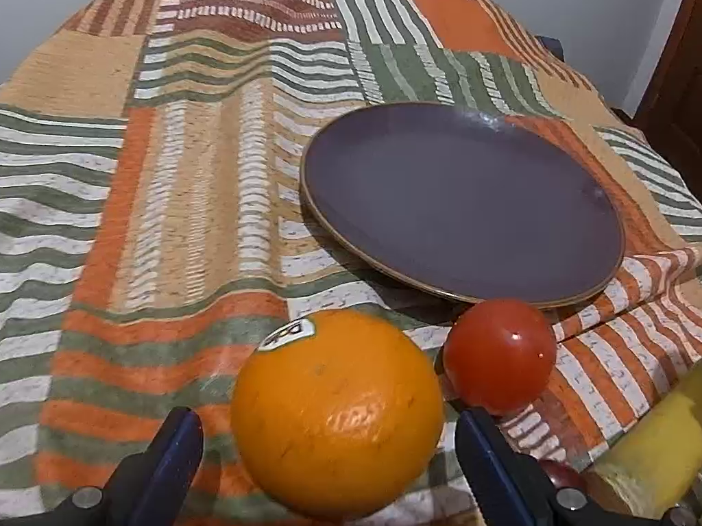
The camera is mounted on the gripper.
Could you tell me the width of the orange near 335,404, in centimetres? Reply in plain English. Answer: To fit around the orange near 335,404, the fingers should spread 6.1 centimetres.
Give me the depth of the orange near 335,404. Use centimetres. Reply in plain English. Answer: From the lens, the orange near 335,404 is about 11.1 centimetres away.
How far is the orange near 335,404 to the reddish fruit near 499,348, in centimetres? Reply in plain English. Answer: The straight-line distance between the orange near 335,404 and the reddish fruit near 499,348 is 6.8 centimetres.
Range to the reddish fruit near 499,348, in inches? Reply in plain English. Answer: In this image, the depth of the reddish fruit near 499,348 is roughly 5.6 inches.
